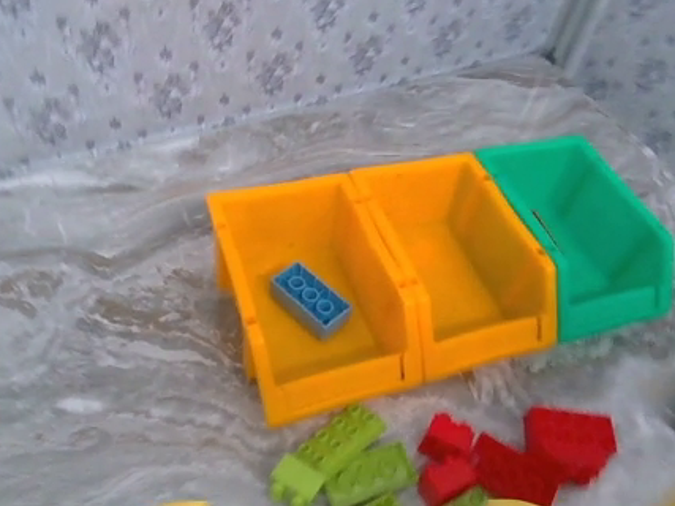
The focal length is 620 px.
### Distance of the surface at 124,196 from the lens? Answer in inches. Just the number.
22.9

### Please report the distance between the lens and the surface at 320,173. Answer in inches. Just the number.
25.1

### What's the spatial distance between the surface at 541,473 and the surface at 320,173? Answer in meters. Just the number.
0.355

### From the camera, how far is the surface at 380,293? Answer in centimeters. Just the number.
47.7

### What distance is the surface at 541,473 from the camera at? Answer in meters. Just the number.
0.426

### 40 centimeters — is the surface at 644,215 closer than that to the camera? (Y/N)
N

